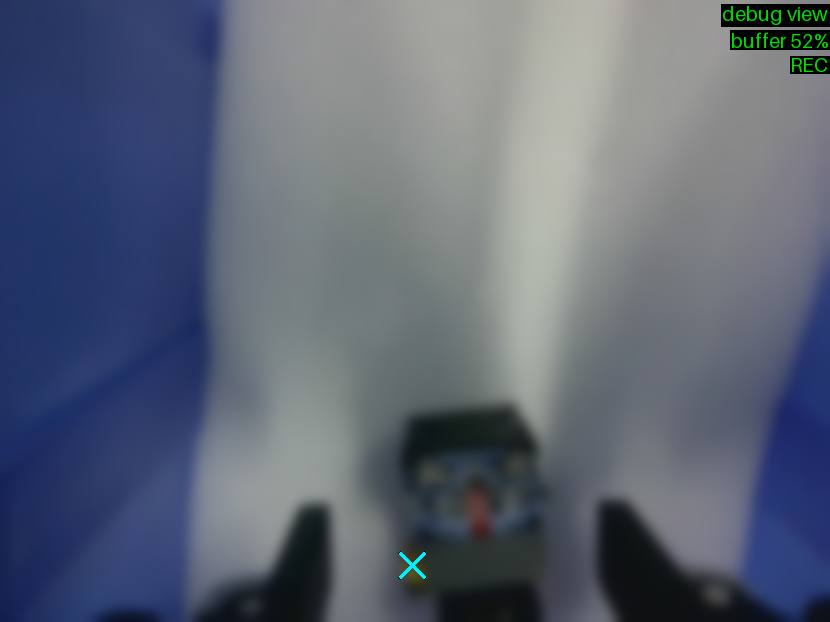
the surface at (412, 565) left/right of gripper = left
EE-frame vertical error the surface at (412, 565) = down by 1.1 cm
